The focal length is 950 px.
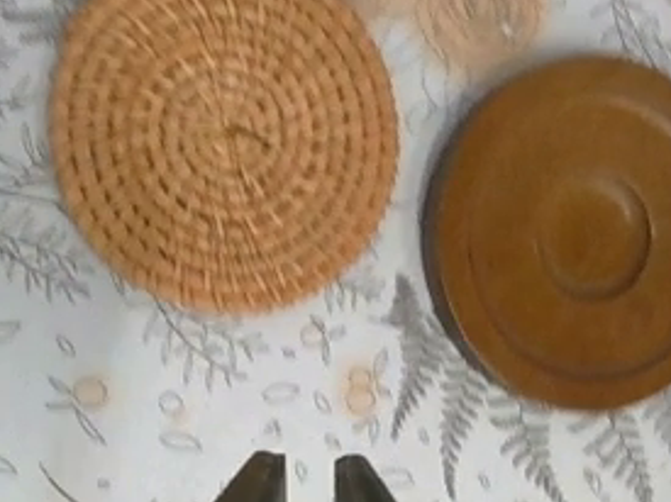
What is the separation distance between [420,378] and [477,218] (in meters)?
0.051

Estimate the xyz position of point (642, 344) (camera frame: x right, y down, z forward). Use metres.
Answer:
(0.097, 0.030, 0.297)

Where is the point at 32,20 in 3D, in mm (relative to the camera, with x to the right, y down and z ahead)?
(-79, -60, 254)

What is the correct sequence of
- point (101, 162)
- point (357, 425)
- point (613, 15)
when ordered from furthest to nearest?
1. point (613, 15)
2. point (357, 425)
3. point (101, 162)

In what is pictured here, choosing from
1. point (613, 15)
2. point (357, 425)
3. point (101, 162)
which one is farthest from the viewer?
point (613, 15)

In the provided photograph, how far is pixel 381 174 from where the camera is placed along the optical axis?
0.902 ft

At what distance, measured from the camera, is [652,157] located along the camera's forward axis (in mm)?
300

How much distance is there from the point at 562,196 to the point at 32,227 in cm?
15.5

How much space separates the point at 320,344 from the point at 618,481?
0.112 metres

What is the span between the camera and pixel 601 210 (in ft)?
0.975

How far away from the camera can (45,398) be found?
0.828ft

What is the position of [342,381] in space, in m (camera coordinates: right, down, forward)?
(0.002, 0.039, 0.278)

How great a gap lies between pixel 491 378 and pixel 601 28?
0.115 m

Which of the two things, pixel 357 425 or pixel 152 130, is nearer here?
pixel 152 130

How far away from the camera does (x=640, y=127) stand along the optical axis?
0.976 feet

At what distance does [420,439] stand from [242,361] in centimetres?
6.1

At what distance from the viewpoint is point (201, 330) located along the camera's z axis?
265 mm

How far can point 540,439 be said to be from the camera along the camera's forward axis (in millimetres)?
297

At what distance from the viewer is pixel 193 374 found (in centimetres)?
26.5

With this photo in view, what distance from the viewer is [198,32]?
261 millimetres

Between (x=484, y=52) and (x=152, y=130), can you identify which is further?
(x=484, y=52)

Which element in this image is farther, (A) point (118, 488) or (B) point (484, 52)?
(B) point (484, 52)

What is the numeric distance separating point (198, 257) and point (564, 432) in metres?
0.131
